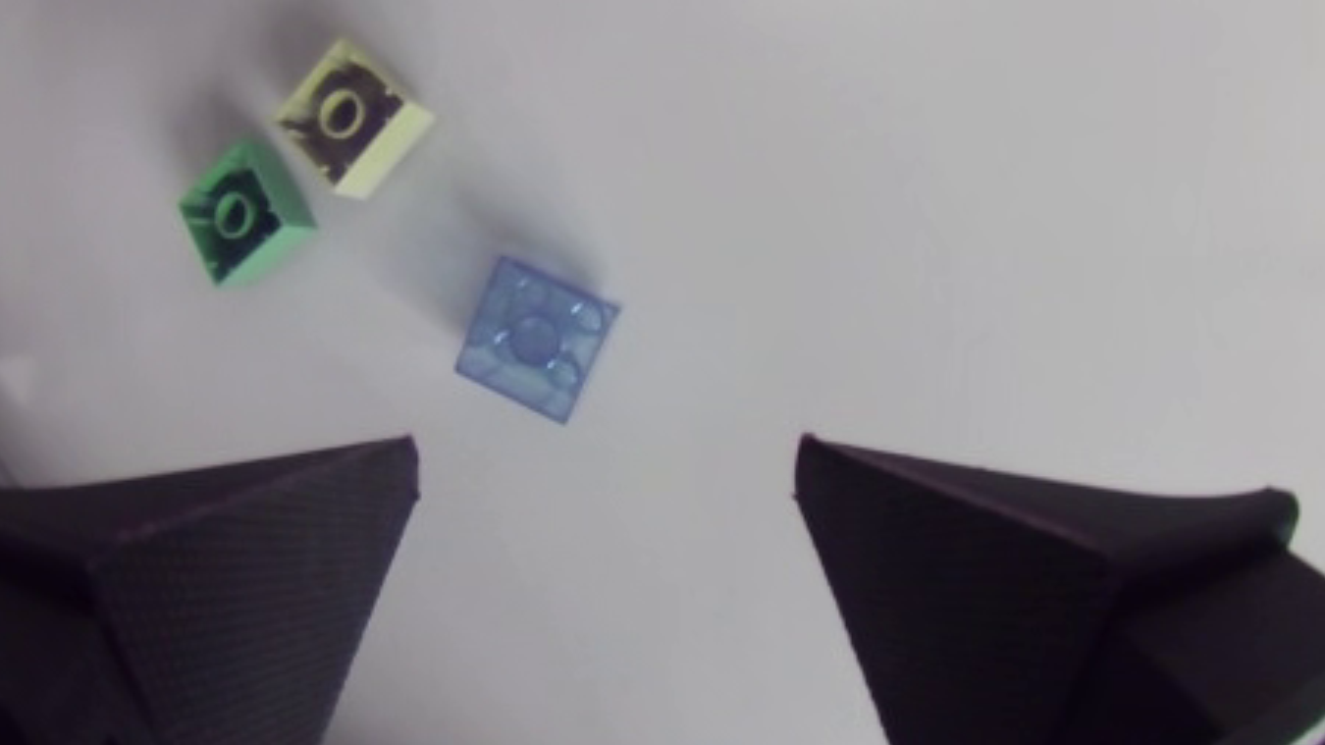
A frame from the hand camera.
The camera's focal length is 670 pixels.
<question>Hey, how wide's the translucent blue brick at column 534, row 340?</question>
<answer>approx. 31 mm</answer>
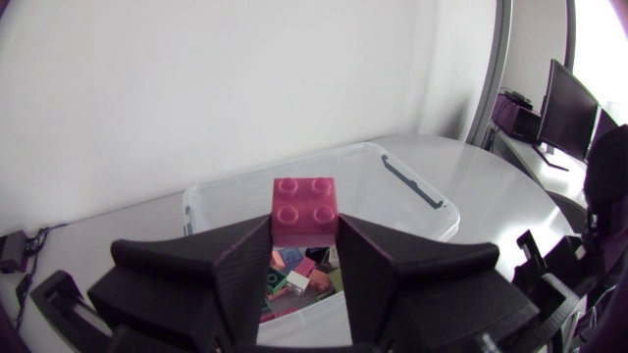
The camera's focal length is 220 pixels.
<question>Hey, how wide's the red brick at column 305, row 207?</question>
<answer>approx. 31 mm</answer>
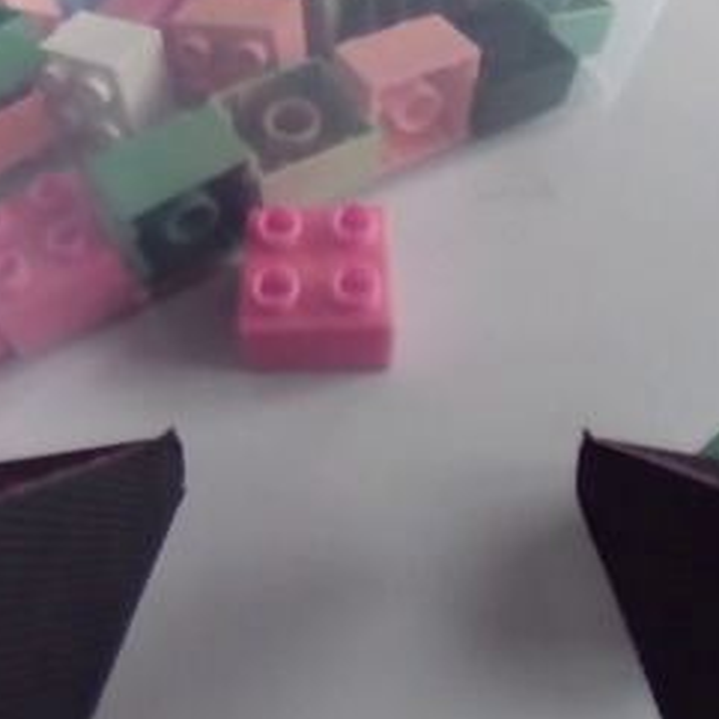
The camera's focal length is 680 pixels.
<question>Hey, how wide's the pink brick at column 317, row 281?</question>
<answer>approx. 30 mm</answer>
